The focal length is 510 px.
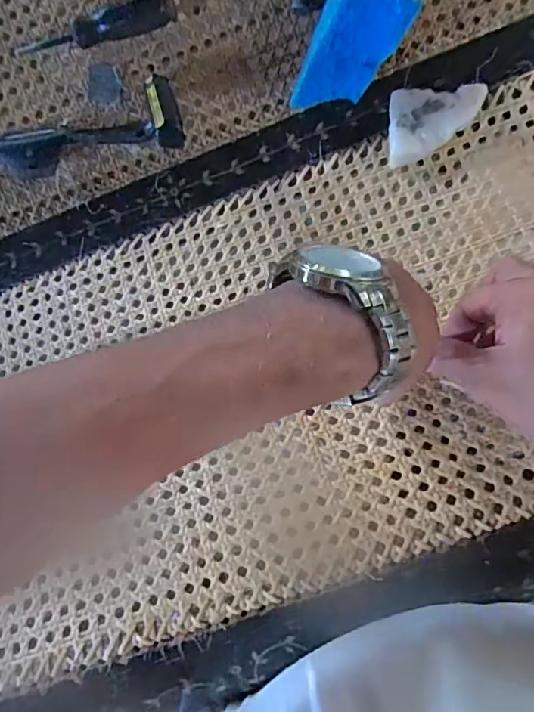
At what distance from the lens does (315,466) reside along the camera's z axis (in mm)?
345

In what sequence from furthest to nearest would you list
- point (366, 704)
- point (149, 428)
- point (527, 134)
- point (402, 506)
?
1. point (527, 134)
2. point (402, 506)
3. point (366, 704)
4. point (149, 428)

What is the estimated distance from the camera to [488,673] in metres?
0.261

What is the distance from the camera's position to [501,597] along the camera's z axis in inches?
12.65

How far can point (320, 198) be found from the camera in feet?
1.346

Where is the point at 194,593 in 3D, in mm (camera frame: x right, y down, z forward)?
(-47, 156, 334)

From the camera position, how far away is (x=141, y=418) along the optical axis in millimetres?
178

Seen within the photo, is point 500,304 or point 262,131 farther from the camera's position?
point 262,131

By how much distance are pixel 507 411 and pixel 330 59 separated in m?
0.290

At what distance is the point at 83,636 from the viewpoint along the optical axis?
0.341m

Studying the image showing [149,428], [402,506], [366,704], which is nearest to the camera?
[149,428]

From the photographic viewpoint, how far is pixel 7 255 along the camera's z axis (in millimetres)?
441

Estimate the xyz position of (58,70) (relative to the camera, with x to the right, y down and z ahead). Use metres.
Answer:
(-0.171, -0.235, 0.414)

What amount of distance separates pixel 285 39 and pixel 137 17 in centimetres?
11.7

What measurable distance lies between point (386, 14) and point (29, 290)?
0.354 metres

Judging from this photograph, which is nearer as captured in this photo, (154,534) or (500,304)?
(500,304)

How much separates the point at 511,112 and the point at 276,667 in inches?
17.46

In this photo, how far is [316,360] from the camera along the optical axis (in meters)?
0.194

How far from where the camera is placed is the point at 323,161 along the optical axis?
0.417 meters

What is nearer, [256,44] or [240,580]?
[240,580]

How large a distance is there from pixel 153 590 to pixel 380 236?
0.303 m

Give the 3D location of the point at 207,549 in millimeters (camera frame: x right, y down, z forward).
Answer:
(-40, 130, 342)

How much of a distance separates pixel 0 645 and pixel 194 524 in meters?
0.158
